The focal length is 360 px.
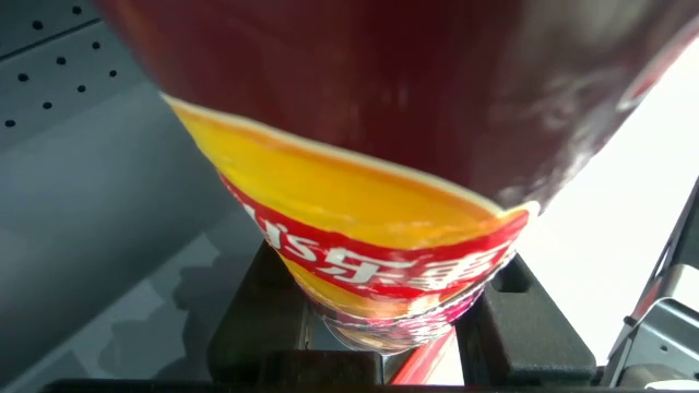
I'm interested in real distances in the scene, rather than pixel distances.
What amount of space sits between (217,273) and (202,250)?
0.019m

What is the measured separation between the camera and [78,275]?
0.215 metres

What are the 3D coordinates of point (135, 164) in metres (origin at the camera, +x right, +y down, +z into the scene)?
(-0.154, -0.027, 0.257)

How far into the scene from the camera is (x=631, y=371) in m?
0.320

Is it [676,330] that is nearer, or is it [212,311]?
[212,311]

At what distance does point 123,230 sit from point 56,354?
0.078m

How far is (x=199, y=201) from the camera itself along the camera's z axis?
0.254 meters

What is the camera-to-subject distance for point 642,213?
17.08 inches

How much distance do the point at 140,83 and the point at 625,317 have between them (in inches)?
20.13

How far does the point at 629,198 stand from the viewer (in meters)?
0.444

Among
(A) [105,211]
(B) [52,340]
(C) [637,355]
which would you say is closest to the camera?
(B) [52,340]

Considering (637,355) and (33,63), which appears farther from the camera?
(637,355)

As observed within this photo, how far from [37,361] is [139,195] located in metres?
0.109

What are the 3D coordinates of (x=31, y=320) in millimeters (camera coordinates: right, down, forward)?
(-175, 66, 195)

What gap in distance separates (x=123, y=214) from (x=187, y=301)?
7.7cm

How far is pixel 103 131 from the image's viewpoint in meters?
0.264

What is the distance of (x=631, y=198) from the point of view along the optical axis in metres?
0.444

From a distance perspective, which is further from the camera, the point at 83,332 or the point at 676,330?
the point at 676,330

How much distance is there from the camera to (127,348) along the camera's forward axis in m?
0.193

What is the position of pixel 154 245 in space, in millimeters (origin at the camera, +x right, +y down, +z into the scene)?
(-128, 29, 234)

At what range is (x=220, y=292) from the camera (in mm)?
226

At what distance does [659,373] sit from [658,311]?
5.9 centimetres

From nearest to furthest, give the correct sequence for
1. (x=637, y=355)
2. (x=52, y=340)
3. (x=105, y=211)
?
(x=52, y=340) → (x=105, y=211) → (x=637, y=355)
